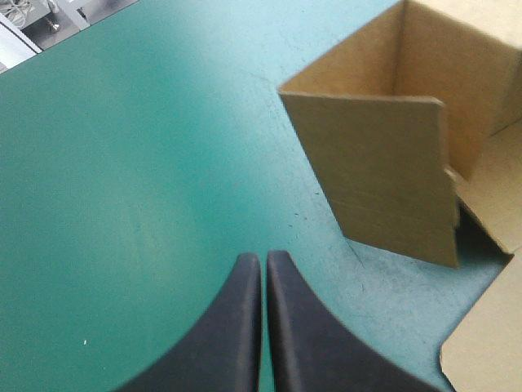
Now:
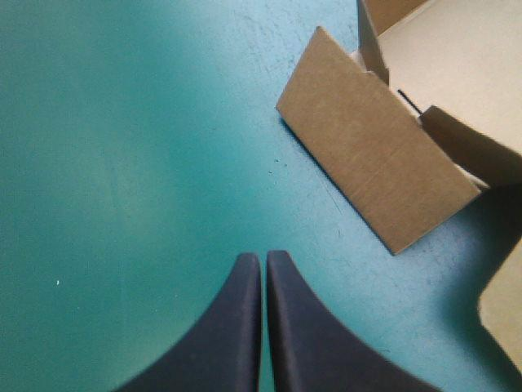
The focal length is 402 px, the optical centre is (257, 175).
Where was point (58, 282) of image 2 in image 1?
[85, 341]
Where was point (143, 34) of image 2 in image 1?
[167, 97]
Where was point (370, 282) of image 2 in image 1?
[398, 338]
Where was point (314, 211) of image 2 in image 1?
[336, 265]
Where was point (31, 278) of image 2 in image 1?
[59, 337]
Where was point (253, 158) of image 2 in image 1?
[273, 212]
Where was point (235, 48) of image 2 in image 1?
[253, 107]
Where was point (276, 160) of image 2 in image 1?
[296, 214]
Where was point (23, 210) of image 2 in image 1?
[53, 268]
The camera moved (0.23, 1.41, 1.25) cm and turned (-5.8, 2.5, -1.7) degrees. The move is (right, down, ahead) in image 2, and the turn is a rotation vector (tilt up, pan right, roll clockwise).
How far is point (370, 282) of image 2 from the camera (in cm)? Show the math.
Same point in image 1: (398, 338)
Lens distortion: small
Without the rotation = (398, 338) rotated by (5.8, -2.5, 1.7) degrees = (370, 294)
Shift in y = 294 - 282 = 12 px
Pixels from centre = 294 - 175 = 119 px
Depth = (focal length × move down - pixels from centre × move ahead) / shift = (402 × 1.41 - 119 × 1.25) / 12 = (566.82 - 148.75) / 12 = 418.07 / 12 = 34.8 cm
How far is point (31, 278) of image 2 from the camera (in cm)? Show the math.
Same point in image 1: (59, 337)
Lens distortion: small
Without the rotation = (59, 337) rotated by (5.8, -2.5, 1.7) degrees = (40, 288)
Shift in y = 288 - 278 = 10 px
Pixels from centre = 288 - 175 = 113 px
Depth = (focal length × move down - pixels from centre × move ahead) / shift = (402 × 1.41 - 113 × 1.25) / 10 = (566.82 - 141.25) / 10 = 425.57 / 10 = 42.6 cm
